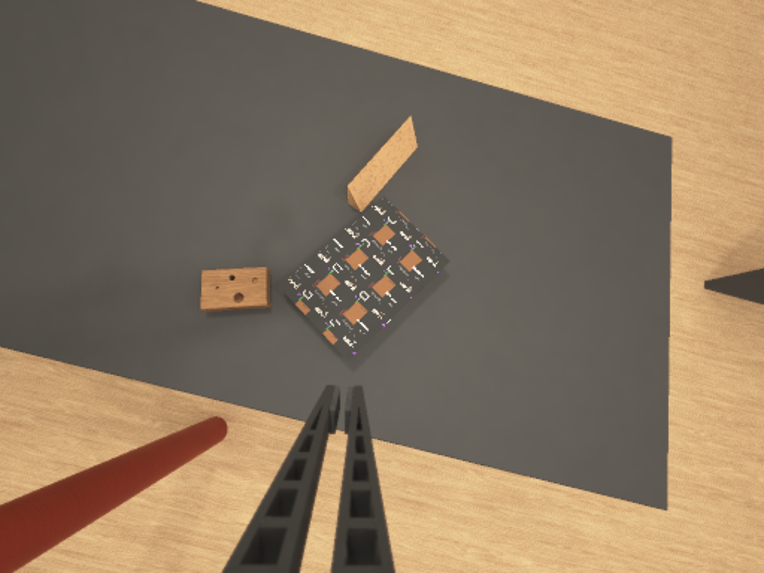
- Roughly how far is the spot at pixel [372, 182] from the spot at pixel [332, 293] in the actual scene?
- 0.176 m
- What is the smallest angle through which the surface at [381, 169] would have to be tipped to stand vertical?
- 27°
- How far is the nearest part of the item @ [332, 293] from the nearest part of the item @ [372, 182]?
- 0.014 m
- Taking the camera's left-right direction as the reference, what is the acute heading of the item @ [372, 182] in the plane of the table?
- 53°
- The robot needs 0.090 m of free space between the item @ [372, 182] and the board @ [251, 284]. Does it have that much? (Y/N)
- Y
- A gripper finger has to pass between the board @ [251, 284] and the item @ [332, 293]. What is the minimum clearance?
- 0.018 m
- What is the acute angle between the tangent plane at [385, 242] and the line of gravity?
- 90°
